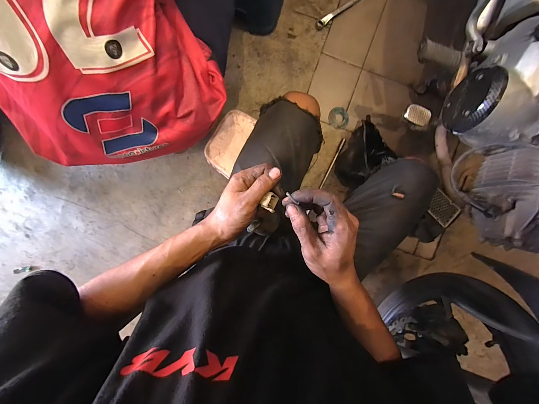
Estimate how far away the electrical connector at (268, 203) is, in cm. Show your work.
Opposite edges: (274, 193), (265, 209)
Real span ~ 2.4 cm
Span in pixels = sqrt((274 - 265)**2 + (209 - 193)**2) = 18 px
Focal length ~ 230 px
Depth = focal length * real span / span in pixels = 230 * 2.4 / 18 = 30.7 cm
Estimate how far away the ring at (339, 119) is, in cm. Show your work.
Opposite edges: (338, 106), (338, 129)
Real span ~ 7.5 cm
Span in pixels = 129 - 106 = 23 px
Depth = focal length * real span / span in pixels = 230 * 7.5 / 23 = 75.0 cm
